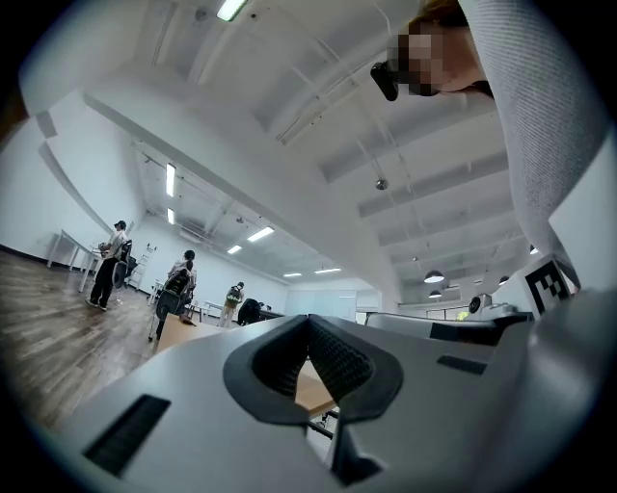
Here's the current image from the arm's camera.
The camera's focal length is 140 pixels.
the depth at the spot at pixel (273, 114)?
About 1846 mm
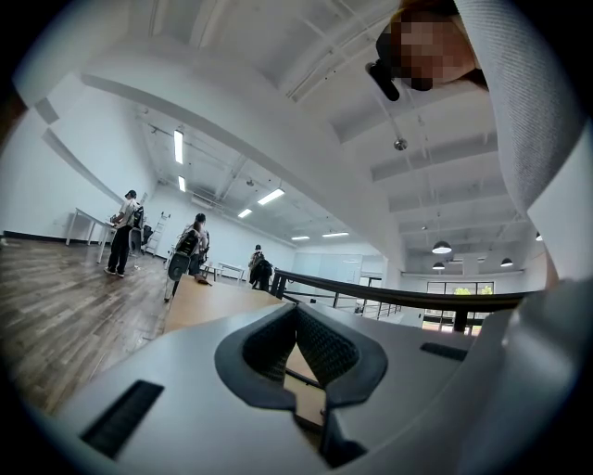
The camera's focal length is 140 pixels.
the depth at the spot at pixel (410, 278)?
About 6036 mm
